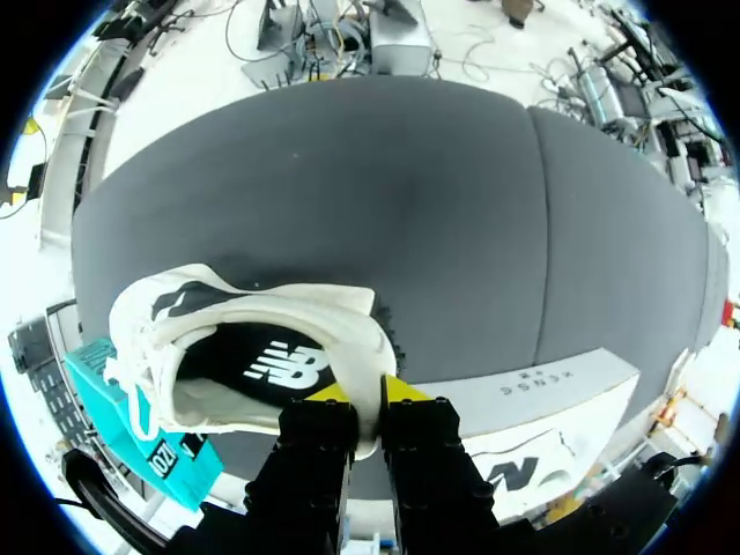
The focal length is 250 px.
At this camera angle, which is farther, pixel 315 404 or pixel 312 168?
pixel 312 168

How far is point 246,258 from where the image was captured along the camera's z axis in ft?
0.894

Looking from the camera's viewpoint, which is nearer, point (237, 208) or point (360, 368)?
point (360, 368)

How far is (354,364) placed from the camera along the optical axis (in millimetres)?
108

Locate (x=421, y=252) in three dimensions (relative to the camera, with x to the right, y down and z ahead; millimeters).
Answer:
(56, -34, 262)

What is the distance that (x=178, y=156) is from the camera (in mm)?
252

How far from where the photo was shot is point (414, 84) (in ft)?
0.744

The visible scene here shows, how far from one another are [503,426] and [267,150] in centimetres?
41.0

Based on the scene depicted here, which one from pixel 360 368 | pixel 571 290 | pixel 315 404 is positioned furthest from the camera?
pixel 571 290

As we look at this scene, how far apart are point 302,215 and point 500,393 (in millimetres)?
315

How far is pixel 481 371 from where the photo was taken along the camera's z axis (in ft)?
0.930

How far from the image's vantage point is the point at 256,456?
0.336m

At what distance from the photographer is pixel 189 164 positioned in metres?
0.254

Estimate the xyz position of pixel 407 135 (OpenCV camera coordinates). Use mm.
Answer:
(42, -169, 240)

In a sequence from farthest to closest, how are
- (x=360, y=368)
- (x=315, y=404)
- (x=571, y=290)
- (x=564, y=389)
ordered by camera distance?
(x=571, y=290) > (x=564, y=389) > (x=360, y=368) > (x=315, y=404)

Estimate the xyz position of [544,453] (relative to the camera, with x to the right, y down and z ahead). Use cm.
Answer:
(29.4, 28.9, 25.8)

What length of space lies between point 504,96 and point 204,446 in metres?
0.781

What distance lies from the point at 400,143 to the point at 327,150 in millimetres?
83

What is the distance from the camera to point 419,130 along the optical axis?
0.238m

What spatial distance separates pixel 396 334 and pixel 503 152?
0.262 m

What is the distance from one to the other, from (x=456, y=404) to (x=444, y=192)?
0.239 metres

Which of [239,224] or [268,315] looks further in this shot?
[239,224]

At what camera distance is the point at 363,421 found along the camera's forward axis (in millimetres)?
89
